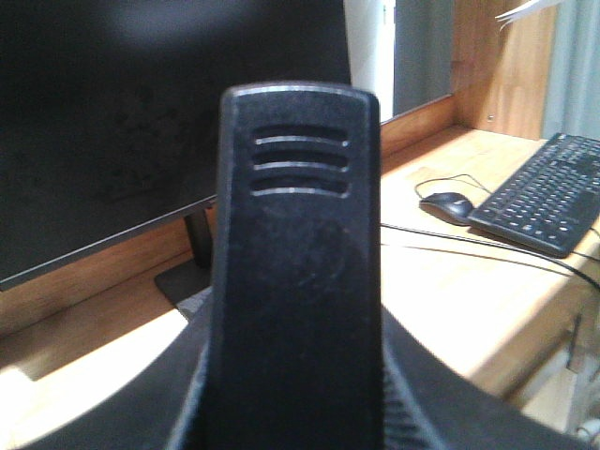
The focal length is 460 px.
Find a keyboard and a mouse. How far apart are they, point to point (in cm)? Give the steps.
Keyboard: at (548, 192), depth ≈ 78.8 cm
Mouse: at (447, 205), depth ≈ 79.9 cm
Offset in the image plane ≈ 16.6 cm
Depth offset = 79.9 - 78.8 = 1.1 cm
Straight-line distance = √(offset in the image plane² + depth offset²) = √(16.6² + 1.1²) = 16.6 cm
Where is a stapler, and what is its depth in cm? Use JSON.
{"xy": [295, 263], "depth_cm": 7.9}
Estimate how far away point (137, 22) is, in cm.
50.3
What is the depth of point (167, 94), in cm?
54.4
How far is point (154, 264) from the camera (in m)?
0.787
